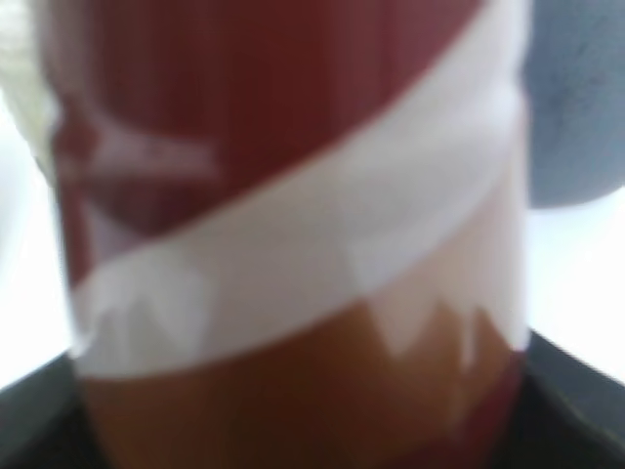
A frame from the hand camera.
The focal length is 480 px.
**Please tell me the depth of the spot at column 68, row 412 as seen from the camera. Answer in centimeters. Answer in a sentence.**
From the lens, the spot at column 68, row 412 is about 6.8 centimeters away.

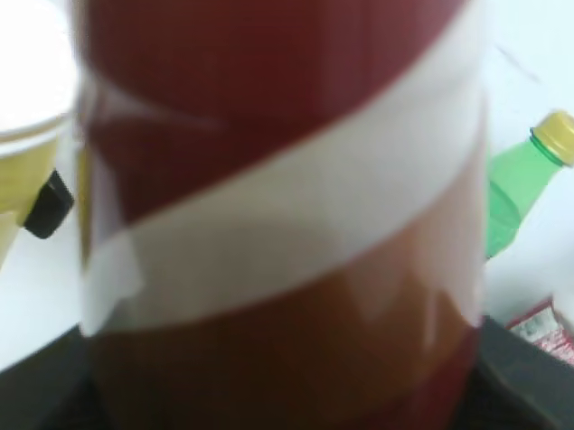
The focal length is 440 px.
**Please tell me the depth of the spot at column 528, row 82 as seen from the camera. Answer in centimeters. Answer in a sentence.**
From the lens, the spot at column 528, row 82 is about 34.2 centimeters away.

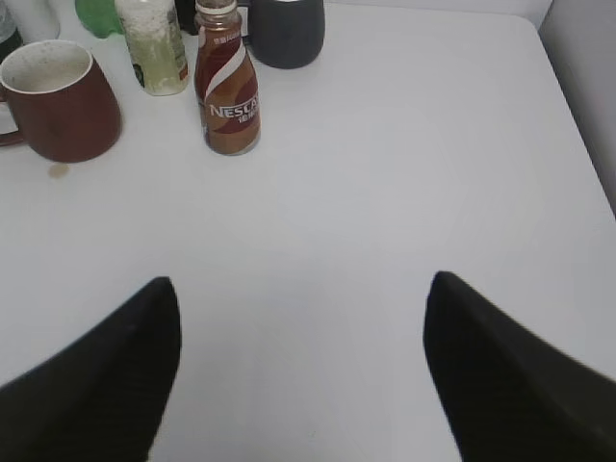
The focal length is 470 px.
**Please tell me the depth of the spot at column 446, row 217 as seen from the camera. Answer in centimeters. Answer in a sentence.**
From the lens, the spot at column 446, row 217 is about 42.3 centimeters away.

